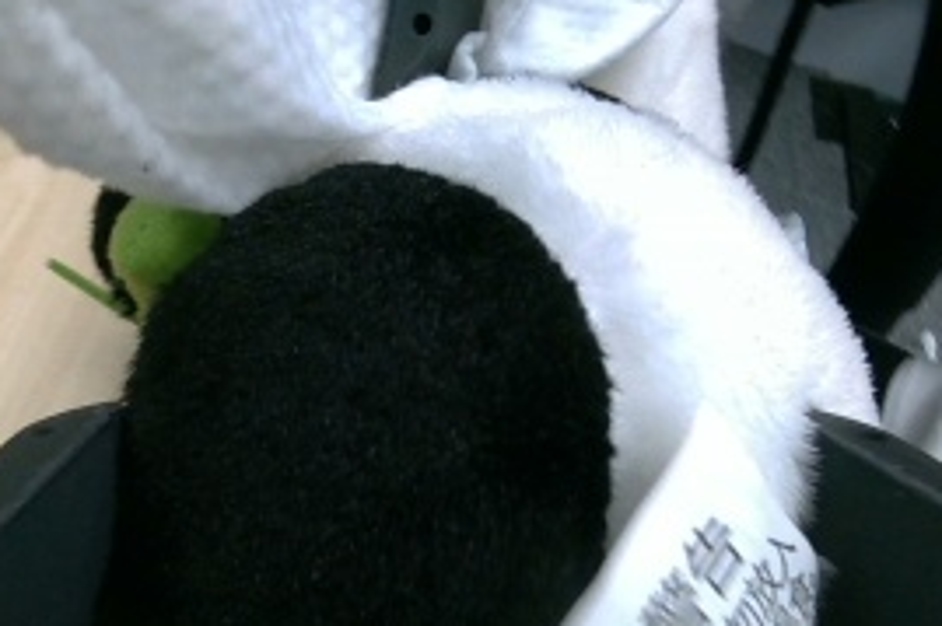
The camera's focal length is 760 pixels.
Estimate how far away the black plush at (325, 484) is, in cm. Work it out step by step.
Physical span ~ 5.3 cm
Endpoints: (129, 443), (601, 544)
Span in pixels = sqrt((601 - 129)**2 + (544 - 443)**2) = 483 px
Depth = focal length * physical span / span in pixels = 760 * 5.3 / 483 = 8.3 cm
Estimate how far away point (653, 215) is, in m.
0.109
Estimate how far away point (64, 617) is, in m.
0.076
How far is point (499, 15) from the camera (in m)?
0.117
